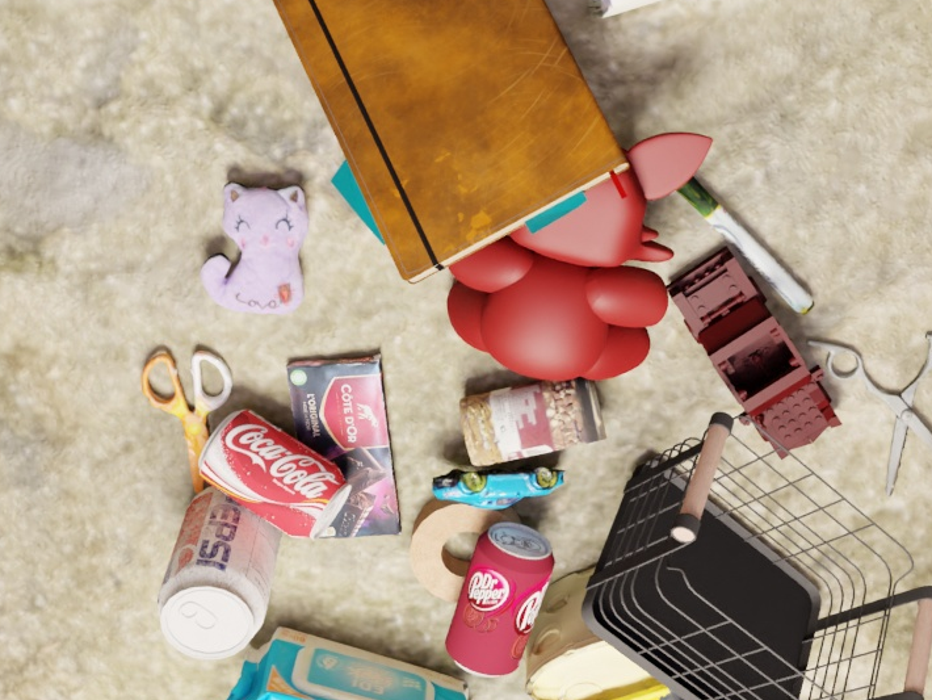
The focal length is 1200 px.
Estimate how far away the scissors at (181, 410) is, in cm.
94.7
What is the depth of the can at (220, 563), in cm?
92.2
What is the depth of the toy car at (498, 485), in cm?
94.3
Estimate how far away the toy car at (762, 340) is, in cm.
91.3
